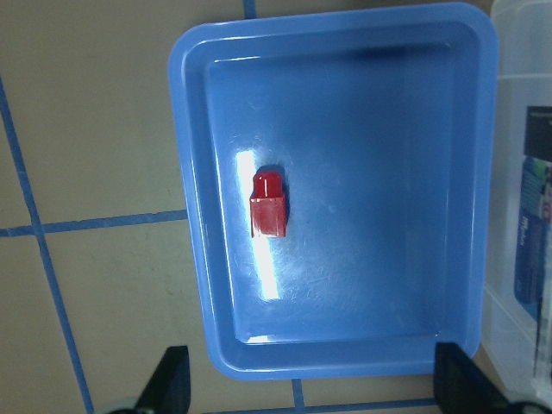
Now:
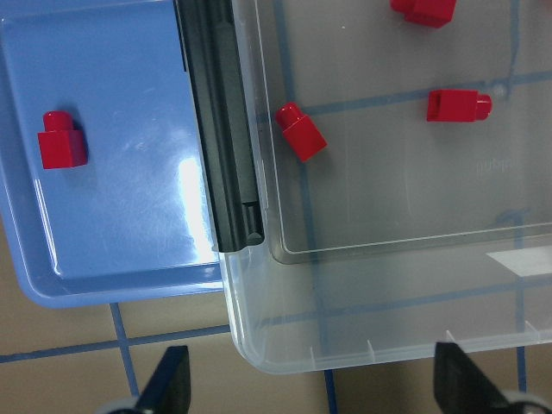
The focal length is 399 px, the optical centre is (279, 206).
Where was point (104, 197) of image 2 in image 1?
[301, 263]
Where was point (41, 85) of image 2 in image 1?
[246, 141]
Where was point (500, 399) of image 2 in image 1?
on the gripper
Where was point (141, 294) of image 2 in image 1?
[337, 370]
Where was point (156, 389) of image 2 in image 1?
on the gripper
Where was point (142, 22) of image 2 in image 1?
[369, 73]
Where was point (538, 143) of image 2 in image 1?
out of view
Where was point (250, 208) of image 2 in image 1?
out of view
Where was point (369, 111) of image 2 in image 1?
out of view
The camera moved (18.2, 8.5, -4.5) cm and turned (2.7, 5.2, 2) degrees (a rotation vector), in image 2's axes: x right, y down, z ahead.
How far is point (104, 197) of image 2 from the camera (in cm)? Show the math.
Same point in image 1: (301, 263)
Lens distortion: small
Corrected for the turn = (301, 263) rotated by (-2.7, -5.2, -2) degrees = (267, 282)
Disparity in x = 267 - 104 = 163 px
Pixels from centre = 267 - 279 = -12 px
Depth = (focal length * move right - pixels from centre * move ahead) / disparity = (399 * 18.2 - (-12) * (-4.5)) / 163 = (7261.8 - 54) / 163 = 7207.8 / 163 = 44.2 cm
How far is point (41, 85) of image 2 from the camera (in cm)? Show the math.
Same point in image 1: (246, 141)
Lens distortion: small
Corrected for the turn = (246, 141) rotated by (-2.7, -5.2, -2) degrees = (208, 161)
Disparity in x = 208 - 41 = 167 px
Pixels from centre = 208 - 279 = -71 px
Depth = (focal length * move right - pixels from centre * move ahead) / disparity = (399 * 18.2 - (-71) * (-4.5)) / 167 = (7261.8 - 319.5) / 167 = 6942.3 / 167 = 41.6 cm
